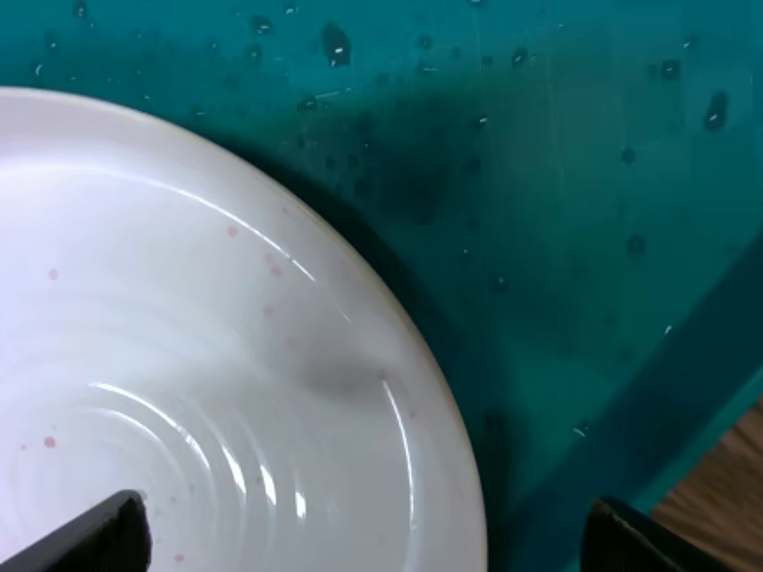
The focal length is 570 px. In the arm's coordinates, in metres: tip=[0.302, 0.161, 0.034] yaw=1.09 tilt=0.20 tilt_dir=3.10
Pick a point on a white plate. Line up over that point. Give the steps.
White plate: at (194, 366)
Where the gripper would land: (374, 441)
Error right in the picture ≈ -0.039 m
Error up in the picture ≈ 0.016 m
Picture right, in the arm's axes = (cos(yaw), sin(yaw)) = (cos(1.09), sin(1.09)) = (0.462, 0.887)
Picture up, in the arm's axes = (-sin(yaw), cos(yaw)) = (-0.887, 0.462)
Move = error right × picture right + error up × picture up = -0.039 × (0.462, 0.887) + 0.016 × (-0.887, 0.462) = (-0.032, -0.027) m
Target = tip + move = (0.302, 0.161) + (-0.032, -0.027) = (0.270, 0.134) m
Length of the move = √((-0.032)² + (-0.027)²) = 0.042 m
Lined up before moving (within 0.02 m)? 0.042 ≥ 0.02, so no
